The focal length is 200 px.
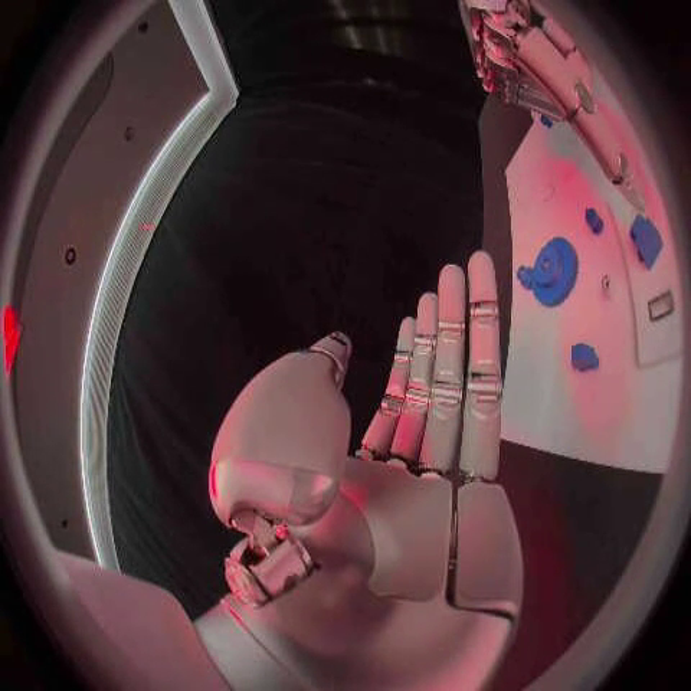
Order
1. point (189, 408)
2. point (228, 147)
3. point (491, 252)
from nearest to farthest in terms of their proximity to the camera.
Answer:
point (491, 252)
point (189, 408)
point (228, 147)

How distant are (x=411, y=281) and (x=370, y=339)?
233mm

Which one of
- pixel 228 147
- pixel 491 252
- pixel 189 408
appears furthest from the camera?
pixel 228 147

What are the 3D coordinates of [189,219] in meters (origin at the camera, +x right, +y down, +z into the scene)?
(-0.908, -0.577, 0.802)

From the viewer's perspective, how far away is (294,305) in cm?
70.2

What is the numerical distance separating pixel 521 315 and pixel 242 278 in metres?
0.874

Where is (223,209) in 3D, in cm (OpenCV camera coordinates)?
(-63.3, -55.5, 78.0)

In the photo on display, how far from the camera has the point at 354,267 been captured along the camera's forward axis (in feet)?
2.319

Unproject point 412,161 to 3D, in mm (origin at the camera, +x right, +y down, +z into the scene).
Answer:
(304, -693, 732)

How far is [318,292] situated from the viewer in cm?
70.3

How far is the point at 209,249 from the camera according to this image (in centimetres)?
75.9

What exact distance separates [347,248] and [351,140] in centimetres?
52.3

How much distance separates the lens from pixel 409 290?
68.5cm

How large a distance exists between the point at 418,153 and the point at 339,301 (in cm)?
72.7

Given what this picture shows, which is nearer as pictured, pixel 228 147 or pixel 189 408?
pixel 189 408

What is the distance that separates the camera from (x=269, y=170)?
0.781 metres

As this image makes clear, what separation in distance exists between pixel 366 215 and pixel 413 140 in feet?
1.585

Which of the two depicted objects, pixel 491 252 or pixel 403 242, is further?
pixel 403 242

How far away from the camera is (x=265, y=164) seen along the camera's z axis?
31.04 inches

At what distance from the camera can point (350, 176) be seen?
0.745 metres

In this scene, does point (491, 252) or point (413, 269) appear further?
point (413, 269)

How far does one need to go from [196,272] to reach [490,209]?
3.713 ft

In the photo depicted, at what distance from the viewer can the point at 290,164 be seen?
0.775 m
